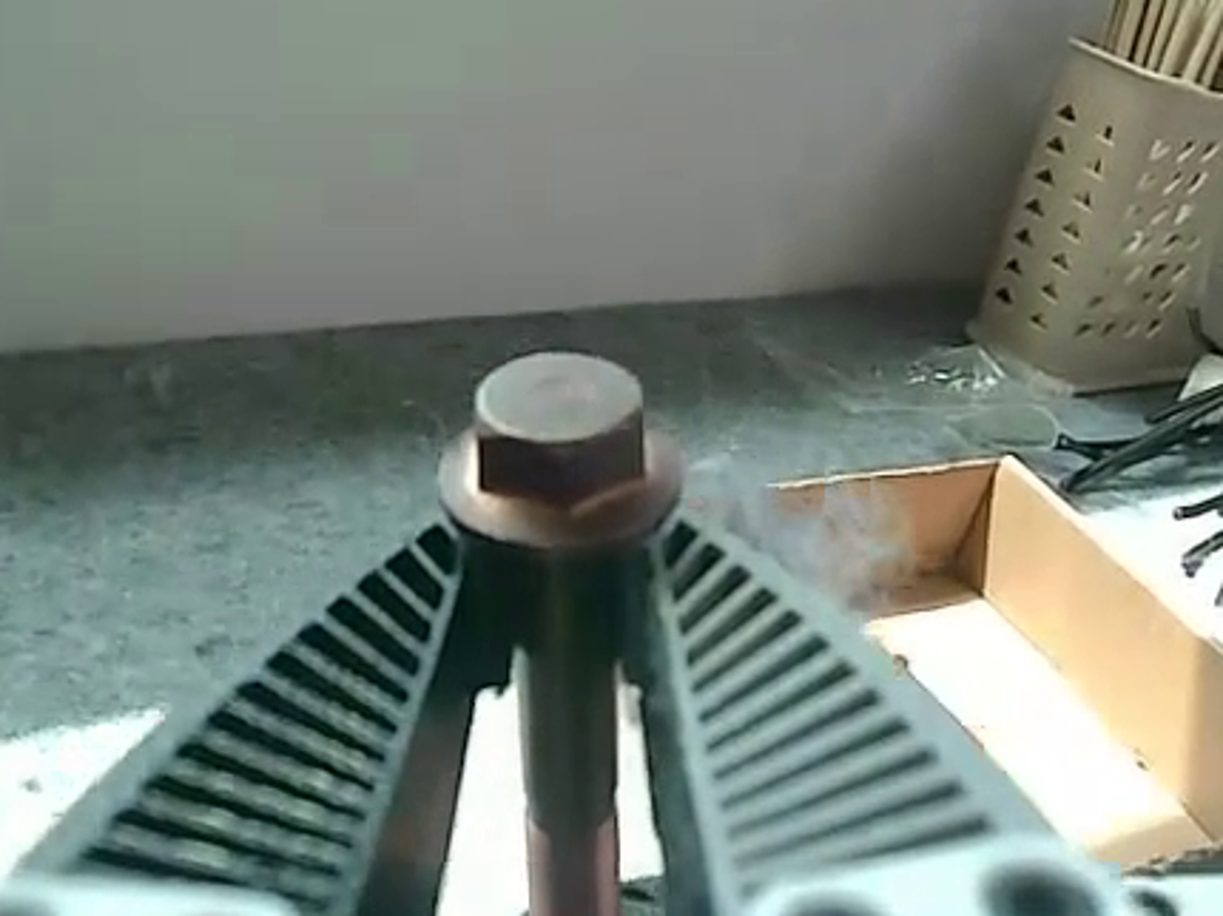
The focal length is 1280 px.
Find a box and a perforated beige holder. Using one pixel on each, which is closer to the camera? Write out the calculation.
Box: pixel (1156, 755), depth ≈ 39.1 cm
Perforated beige holder: pixel (1161, 200), depth ≈ 56.4 cm
Depths: 39.1 < 56.4
Closer: box
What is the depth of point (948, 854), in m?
0.074
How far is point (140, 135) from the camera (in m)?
0.467
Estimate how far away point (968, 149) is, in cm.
65.7
